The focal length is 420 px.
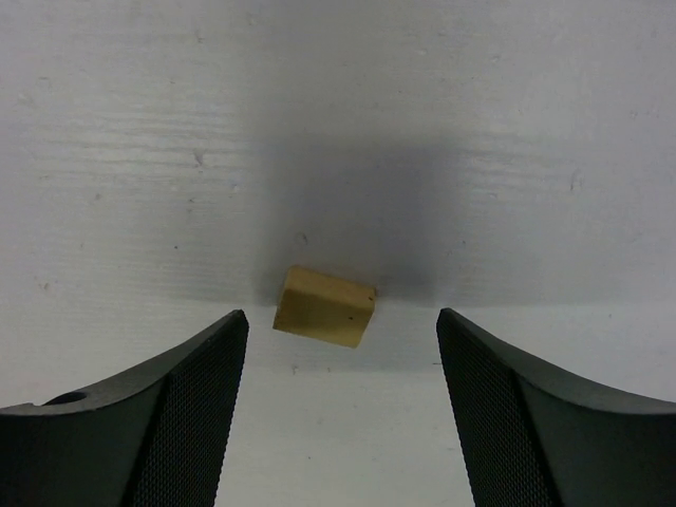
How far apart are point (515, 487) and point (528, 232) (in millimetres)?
82

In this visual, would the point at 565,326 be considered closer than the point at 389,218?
No

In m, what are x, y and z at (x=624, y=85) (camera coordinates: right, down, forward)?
(0.076, -0.048, 0.112)

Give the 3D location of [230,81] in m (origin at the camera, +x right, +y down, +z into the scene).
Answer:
(-0.032, -0.049, 0.113)

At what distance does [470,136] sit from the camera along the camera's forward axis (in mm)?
121

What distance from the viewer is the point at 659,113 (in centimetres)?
11.6

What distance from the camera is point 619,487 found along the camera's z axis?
56mm

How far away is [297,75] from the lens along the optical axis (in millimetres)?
112

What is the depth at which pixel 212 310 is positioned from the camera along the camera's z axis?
0.160 m

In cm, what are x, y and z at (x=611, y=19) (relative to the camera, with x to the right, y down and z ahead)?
(6.7, -6.1, 10.4)

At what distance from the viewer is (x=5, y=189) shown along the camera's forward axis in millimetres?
133

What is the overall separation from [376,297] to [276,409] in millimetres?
81

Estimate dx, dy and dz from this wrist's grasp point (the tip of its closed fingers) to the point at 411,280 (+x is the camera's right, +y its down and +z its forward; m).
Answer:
(0.025, -0.010, 0.001)

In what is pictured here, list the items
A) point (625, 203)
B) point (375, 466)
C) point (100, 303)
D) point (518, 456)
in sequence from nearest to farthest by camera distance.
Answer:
point (518, 456) < point (625, 203) < point (100, 303) < point (375, 466)

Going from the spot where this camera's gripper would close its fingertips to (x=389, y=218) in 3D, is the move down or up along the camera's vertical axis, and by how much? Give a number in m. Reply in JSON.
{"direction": "up", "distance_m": 0.032}

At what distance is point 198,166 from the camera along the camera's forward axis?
127mm

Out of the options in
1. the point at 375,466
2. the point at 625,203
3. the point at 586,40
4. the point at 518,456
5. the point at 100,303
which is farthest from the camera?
the point at 375,466

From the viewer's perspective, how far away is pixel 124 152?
12.5cm

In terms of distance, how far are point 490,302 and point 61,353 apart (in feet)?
0.585

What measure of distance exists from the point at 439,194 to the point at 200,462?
101mm

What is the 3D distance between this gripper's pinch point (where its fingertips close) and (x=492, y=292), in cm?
5.6

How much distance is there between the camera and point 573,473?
0.063m

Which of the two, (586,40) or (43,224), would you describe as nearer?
(586,40)

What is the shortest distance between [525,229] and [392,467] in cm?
15.0

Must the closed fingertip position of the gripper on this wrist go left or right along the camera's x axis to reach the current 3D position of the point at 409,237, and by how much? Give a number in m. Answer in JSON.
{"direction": "right", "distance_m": 0.023}

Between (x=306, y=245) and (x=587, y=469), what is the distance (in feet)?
0.337

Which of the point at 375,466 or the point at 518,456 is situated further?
the point at 375,466
